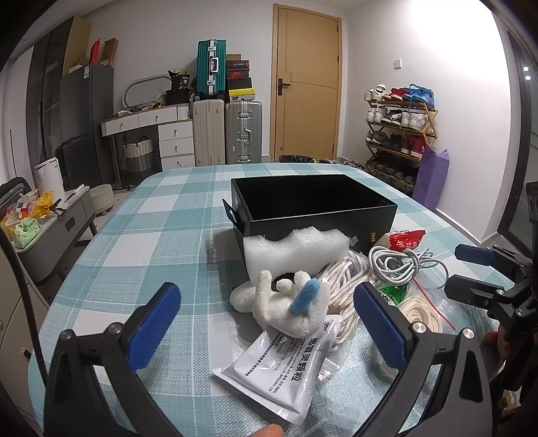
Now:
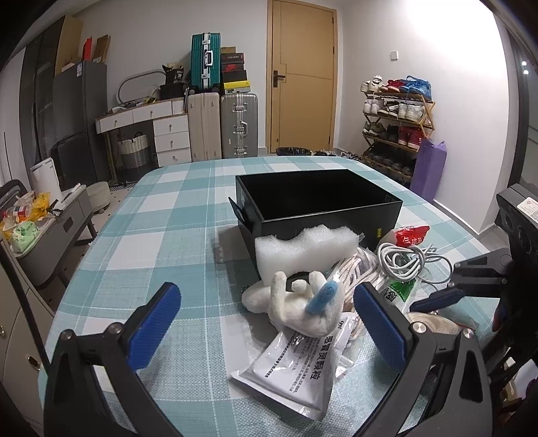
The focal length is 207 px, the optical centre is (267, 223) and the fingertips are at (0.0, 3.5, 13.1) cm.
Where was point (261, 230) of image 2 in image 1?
[249, 230]
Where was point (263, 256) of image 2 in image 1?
[250, 255]
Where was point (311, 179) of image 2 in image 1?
[305, 183]
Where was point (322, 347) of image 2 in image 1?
[306, 349]
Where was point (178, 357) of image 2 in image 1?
[163, 351]
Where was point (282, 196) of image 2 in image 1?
[276, 199]
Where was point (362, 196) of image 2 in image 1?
[358, 200]
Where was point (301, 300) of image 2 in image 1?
[286, 300]
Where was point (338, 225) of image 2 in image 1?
[329, 227]
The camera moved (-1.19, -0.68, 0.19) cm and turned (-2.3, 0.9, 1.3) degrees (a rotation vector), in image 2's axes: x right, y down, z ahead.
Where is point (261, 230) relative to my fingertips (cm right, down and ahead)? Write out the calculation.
In image 1: (249, 230)
Lens distortion: small
Without the rotation = (249, 230) rotated by (2.3, -0.9, -1.3) degrees = (246, 222)
Shift in x = 246 - 261 = -15 px
Pixels from centre = 246 - 267 = -21 px
Depth = (focal length * move right - pixels from centre * move ahead) / shift = (207 * (-1.19) - (-21) * 0.19) / (-15) = (-246.33 - (-3.99)) / (-15) = -242.34 / (-15) = 16.2 cm
Right of the camera = (x - centre x) * depth / focal length = (261 - 267) * 16.2 / 207 = -0.5 cm
Down from the camera = (y - centre y) * depth / focal length = (230 - 223) * 16.2 / 207 = 0.5 cm
From the fingertips = (right, down, depth) - fingertips = (-0.5, 0.5, 16.2) - (0.0, 3.5, 13.1) = (-0.5, -3.0, 3.1) cm
Would closing now pinch that exact spot? no
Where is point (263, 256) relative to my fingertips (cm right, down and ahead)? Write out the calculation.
In image 1: (250, 255)
Lens distortion: small
Without the rotation = (250, 255) rotated by (2.3, -0.9, -1.3) degrees = (247, 247)
Shift in x = 247 - 263 = -16 px
Pixels from centre = 247 - 267 = -20 px
Depth = (focal length * move right - pixels from centre * move ahead) / shift = (207 * (-1.19) - (-20) * 0.19) / (-16) = (-246.33 - (-3.8)) / (-16) = -242.53 / (-16) = 15.2 cm
Right of the camera = (x - centre x) * depth / focal length = (263 - 267) * 15.2 / 207 = -0.3 cm
Down from the camera = (y - centre y) * depth / focal length = (256 - 223) * 15.2 / 207 = 2.4 cm
From the fingertips = (right, down, depth) - fingertips = (-0.3, 2.4, 15.2) - (0.0, 3.5, 13.1) = (-0.3, -1.1, 2.1) cm
Would closing now pinch that exact spot? no
